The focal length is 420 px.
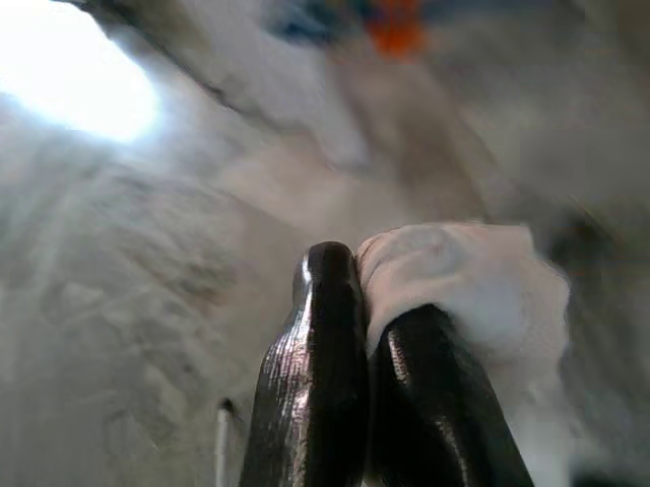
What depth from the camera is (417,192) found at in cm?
86.4

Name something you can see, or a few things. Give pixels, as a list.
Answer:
- white cloth [457, 273]

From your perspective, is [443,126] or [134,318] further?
[134,318]

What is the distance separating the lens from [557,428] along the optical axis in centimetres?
63.4

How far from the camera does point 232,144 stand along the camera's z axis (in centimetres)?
110.5

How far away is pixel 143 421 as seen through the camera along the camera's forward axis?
0.95 meters

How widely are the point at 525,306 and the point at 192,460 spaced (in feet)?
3.15

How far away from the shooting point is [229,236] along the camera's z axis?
3.305ft

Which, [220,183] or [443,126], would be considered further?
[220,183]

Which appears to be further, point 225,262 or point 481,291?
point 225,262

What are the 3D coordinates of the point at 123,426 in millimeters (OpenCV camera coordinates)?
(-490, 434, 969)

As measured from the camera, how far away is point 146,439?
0.93m

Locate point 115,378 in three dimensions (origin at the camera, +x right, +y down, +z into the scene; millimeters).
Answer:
(-540, 340, 1027)

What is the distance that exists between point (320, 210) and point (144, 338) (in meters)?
0.55

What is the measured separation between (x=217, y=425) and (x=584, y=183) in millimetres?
893

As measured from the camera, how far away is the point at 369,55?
1003 mm

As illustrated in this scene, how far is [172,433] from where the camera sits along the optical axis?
2.972 feet

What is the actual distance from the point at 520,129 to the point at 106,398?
1.15 metres
